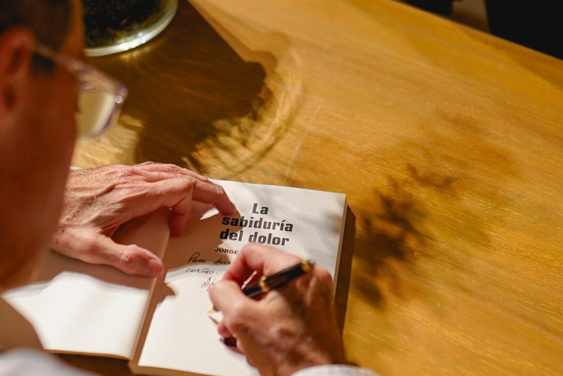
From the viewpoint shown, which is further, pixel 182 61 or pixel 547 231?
pixel 182 61

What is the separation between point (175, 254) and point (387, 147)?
43cm

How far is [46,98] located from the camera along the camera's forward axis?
2.15 feet

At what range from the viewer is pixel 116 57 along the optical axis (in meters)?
1.33

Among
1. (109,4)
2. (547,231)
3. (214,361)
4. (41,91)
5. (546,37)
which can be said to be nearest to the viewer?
(41,91)

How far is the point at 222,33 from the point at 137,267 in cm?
63

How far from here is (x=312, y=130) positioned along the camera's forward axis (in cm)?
119

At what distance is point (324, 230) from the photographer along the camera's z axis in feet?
3.31

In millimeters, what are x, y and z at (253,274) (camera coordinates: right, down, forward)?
(-39, 123, 932)

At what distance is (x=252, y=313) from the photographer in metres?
0.85

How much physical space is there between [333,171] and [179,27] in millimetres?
508

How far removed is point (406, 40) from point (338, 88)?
0.21 meters

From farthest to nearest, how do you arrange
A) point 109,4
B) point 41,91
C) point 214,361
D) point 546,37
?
point 546,37
point 109,4
point 214,361
point 41,91

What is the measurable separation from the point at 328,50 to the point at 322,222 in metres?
0.47

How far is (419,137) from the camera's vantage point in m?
1.18

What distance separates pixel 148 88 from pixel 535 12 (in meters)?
1.19

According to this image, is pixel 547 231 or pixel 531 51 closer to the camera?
pixel 547 231

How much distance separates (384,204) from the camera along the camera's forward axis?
1075 millimetres

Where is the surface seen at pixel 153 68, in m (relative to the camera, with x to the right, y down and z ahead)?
(-0.25, -0.24, 1.31)

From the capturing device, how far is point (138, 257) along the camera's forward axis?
93cm

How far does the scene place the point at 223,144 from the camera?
1170 mm

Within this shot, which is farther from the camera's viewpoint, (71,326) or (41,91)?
(71,326)

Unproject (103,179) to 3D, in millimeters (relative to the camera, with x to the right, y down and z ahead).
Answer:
(-278, -14, 1029)
